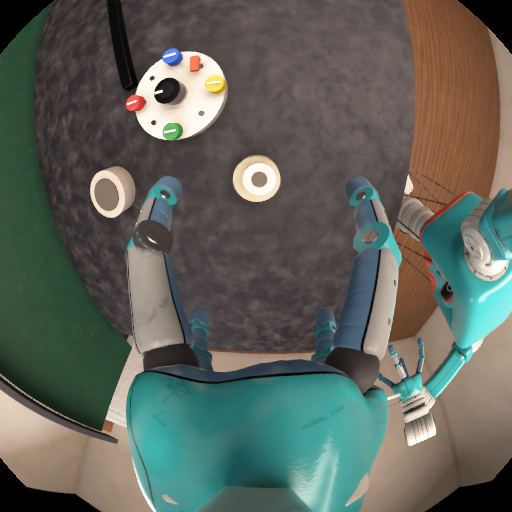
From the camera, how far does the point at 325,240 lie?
0.498 m

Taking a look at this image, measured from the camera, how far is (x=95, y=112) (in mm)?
294

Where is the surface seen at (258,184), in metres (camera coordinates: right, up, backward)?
(0.005, 0.130, -0.340)

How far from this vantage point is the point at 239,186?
38.5cm

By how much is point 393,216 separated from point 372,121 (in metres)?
0.261

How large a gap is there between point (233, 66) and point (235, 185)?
27.3cm

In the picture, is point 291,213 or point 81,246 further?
point 81,246

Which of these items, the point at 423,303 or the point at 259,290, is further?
the point at 423,303

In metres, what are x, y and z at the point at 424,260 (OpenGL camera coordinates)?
(1.608, -0.043, -1.389)

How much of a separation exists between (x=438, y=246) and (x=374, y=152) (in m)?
0.274

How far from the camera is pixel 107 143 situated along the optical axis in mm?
351

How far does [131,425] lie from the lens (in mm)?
26

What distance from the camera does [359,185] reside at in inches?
3.20

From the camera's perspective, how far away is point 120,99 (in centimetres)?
28.8

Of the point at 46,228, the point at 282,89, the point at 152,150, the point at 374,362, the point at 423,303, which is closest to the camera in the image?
the point at 374,362

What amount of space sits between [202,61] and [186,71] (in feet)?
0.126

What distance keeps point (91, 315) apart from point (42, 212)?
0.531 m

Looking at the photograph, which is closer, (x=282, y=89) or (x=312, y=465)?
(x=312, y=465)

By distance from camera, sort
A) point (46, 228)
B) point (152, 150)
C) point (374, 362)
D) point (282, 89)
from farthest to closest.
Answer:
point (46, 228)
point (152, 150)
point (282, 89)
point (374, 362)

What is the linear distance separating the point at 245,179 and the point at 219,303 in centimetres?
44.5

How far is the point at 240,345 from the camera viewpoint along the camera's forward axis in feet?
2.636

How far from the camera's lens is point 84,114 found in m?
0.289

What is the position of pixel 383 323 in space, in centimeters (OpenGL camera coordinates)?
(3.3, -1.8, -4.2)
